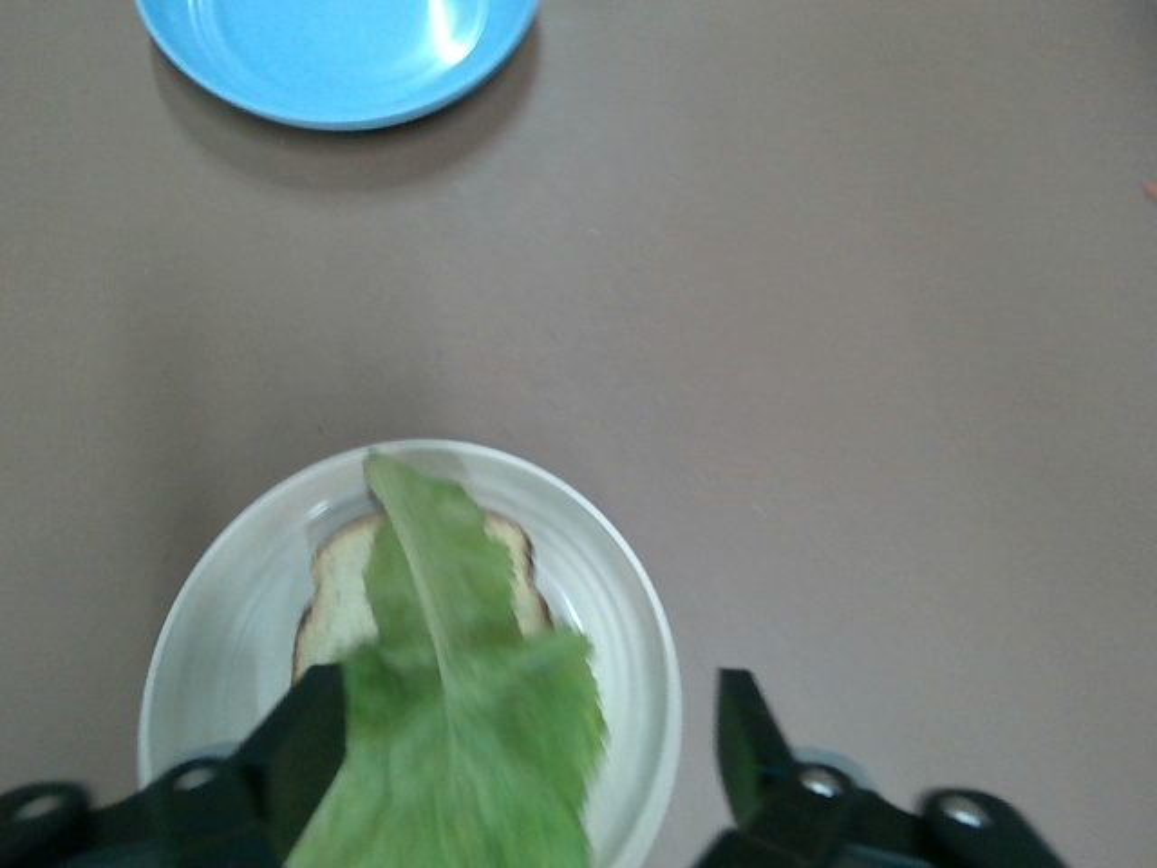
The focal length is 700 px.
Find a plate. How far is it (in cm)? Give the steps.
Pixel: (322, 64)
Opposite edges: (176, 65), (499, 65)
Span in the image = 499 - 176 = 323 px
Physical span ≈ 15.4 cm
Distance from the camera = focal length * physical span / span in the image = 700 * 15.4 / 323 = 33.4 cm
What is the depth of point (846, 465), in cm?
32.8
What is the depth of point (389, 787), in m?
0.209
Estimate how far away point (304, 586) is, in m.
0.280
